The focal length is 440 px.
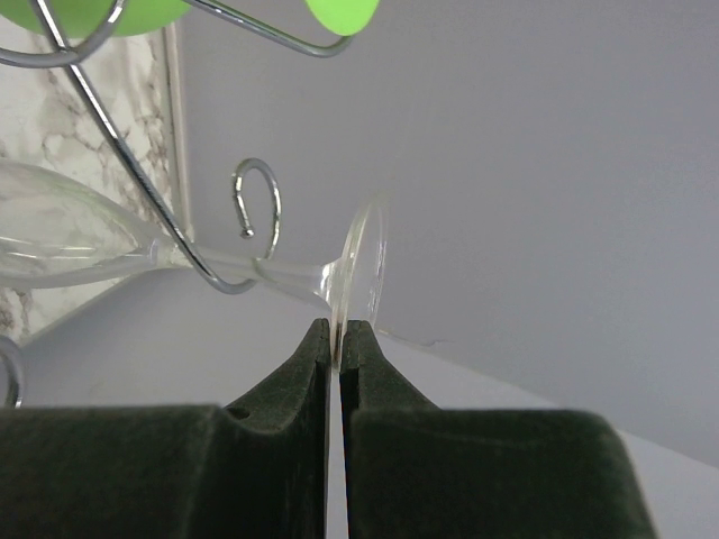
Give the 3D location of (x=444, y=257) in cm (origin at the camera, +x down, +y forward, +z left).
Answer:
(-1.7, 53.1, -9.9)

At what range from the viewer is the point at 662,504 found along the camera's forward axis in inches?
18.43

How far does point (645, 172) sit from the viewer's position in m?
0.41

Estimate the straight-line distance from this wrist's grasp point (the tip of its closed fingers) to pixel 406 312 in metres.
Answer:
0.45

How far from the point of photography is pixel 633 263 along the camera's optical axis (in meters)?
0.45

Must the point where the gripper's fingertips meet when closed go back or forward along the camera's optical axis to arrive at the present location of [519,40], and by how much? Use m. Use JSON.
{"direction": "forward", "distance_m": 0.246}

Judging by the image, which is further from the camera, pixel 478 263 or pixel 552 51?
pixel 478 263

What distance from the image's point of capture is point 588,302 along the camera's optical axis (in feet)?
1.59

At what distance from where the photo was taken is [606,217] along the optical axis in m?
0.44

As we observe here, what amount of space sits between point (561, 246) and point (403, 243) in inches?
6.98

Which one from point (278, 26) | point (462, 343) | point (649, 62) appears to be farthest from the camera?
point (462, 343)

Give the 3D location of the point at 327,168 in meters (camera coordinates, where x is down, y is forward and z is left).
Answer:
(-0.124, 0.536, 0.041)

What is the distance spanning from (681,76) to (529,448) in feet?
1.48

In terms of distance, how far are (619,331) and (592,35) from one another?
0.999ft

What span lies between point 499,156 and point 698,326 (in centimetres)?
26.9

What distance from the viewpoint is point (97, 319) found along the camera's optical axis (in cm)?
54.8

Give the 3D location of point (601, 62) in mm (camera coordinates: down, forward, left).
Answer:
(-182, 379, -208)

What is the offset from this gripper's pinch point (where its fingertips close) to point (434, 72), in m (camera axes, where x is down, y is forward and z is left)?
(-0.216, 0.287, -0.079)

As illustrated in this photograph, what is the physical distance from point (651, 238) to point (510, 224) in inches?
5.25

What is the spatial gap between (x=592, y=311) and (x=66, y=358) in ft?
1.97

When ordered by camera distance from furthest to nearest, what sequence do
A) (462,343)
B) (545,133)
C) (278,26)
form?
(462,343) → (278,26) → (545,133)

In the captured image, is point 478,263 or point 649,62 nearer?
point 649,62

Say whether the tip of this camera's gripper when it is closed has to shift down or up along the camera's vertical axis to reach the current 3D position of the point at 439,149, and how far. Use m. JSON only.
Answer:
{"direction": "up", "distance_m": 0.148}

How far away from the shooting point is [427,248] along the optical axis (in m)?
0.53

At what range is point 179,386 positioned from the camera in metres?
0.51

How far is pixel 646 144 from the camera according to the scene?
1.295 feet

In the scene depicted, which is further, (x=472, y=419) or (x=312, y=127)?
(x=312, y=127)
